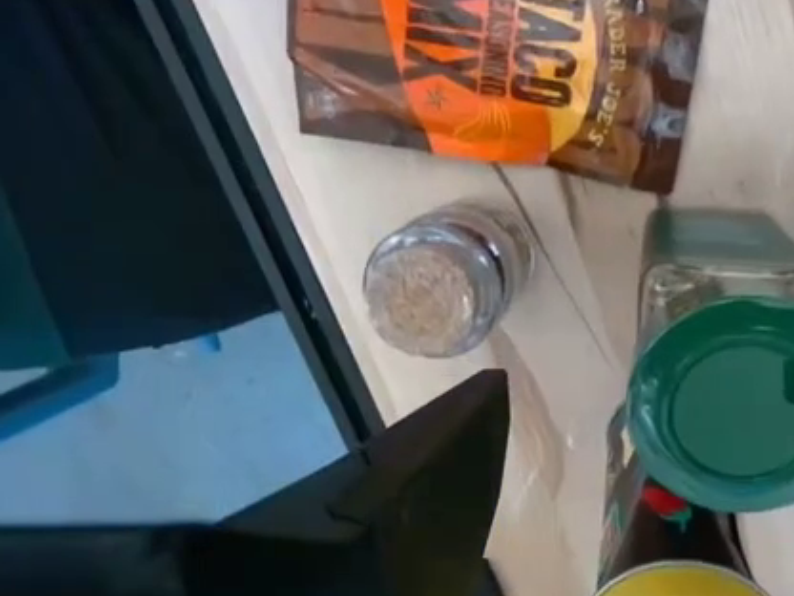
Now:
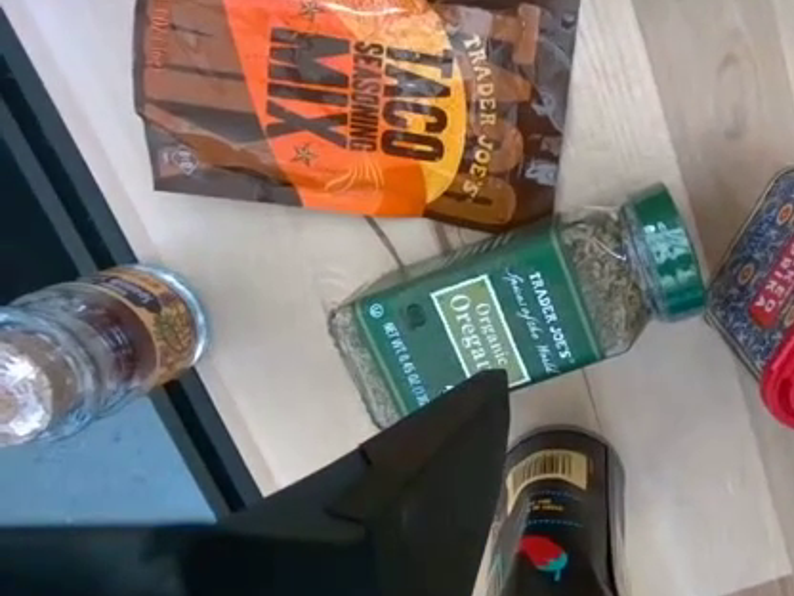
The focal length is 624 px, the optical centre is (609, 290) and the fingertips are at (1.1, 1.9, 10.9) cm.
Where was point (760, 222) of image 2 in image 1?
out of view
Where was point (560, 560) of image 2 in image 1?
[684, 512]
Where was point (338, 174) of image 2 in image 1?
[467, 119]
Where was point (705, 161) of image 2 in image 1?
out of view
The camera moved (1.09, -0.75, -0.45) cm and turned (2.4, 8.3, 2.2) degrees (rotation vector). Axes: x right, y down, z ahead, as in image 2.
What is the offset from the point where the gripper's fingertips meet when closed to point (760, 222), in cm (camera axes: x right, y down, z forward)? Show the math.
Match in image 1: out of view, so can't triangulate
Depth ≈ 20.9 cm
Right of the camera = (x − centre x) × depth / focal length = (760 − 609) × 20.9 / 624 = 5.1 cm
Down from the camera = (y − centre y) × depth / focal length = (222 − 290) × 20.9 / 624 = -2.3 cm
Offset = (right, down, depth) − fingertips = (5.1, -2.3, 20.9) − (1.1, 1.9, 10.9) = (4.0, -4.2, 10.0) cm
Between the fingers? no
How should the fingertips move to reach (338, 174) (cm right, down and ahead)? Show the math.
Match in image 1: (467, 119)
Lens distortion: small
With the camera's turn undone = (467, 119) rotated by (-2.4, -8.3, -2.2) degrees = (364, 147)
Shift in y = 147 − 174 = -27 px
Pixels from centre = 147 − 290 = -143 px
Depth = (focal length × move down − pixels from centre × move ahead) / shift = (624 × (-0.75) − (-143) × (-0.45)) / (-27) = (-468 − 64.35) / (-27) = -532.35 / (-27) = 19.7 cm
Right of the camera = (x − centre x) × depth / focal length = (338 − 609) × 19.7 / 624 = -8.6 cm
Down from the camera = (y − centre y) × depth / focal length = (174 − 290) × 19.7 / 624 = -3.7 cm
Offset = (right, down, depth) − fingertips = (-8.6, -3.7, 19.7) − (1.1, 1.9, 10.9) = (-9.7, -5.6, 8.8) cm
Between the fingers? no
